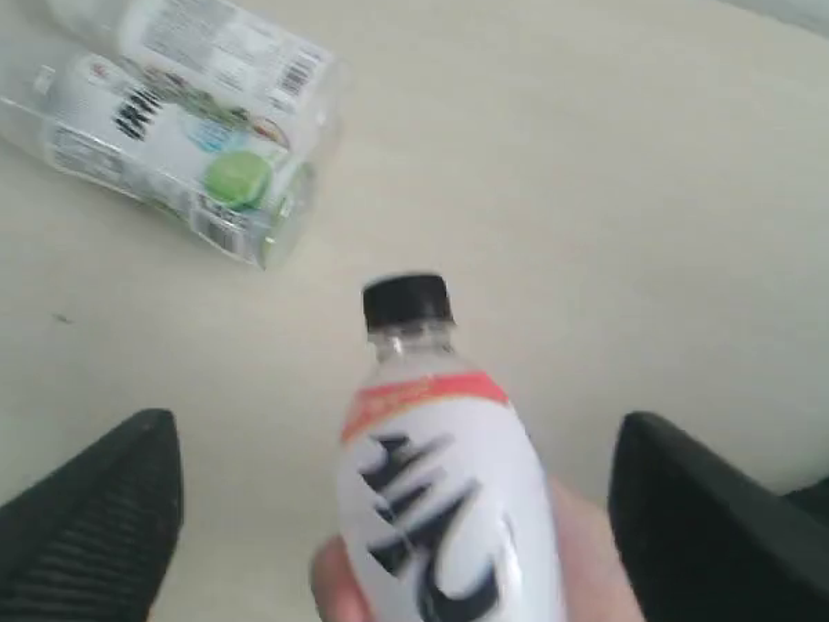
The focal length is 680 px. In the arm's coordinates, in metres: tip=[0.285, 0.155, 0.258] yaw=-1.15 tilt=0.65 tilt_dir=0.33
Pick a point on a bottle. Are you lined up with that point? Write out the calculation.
Bottle: pixel (55, 97)
Going straight down, the gripper lands at: (351, 469)
Error right in the image ≈ -0.183 m
Error up in the image ≈ 0.211 m
Image right, in the arm's axes = (cos(yaw), sin(yaw)) = (cos(-1.15), sin(-1.15)) = (0.408, -0.913)
Image up, in the arm's axes = (-sin(yaw), cos(yaw)) = (0.913, 0.408)
Move = error right * image right + error up * image up = -0.183 * (0.408, -0.913) + 0.211 * (0.913, 0.408) = (0.118, 0.253) m
New position = tip + move = (0.285, 0.155) + (0.118, 0.253) = (0.403, 0.408) m
Distance to move = sqrt(0.118^2 + 0.253^2) = 0.279 m
Lined up (within 0.02 m)? 0.279 >= 0.02, so no
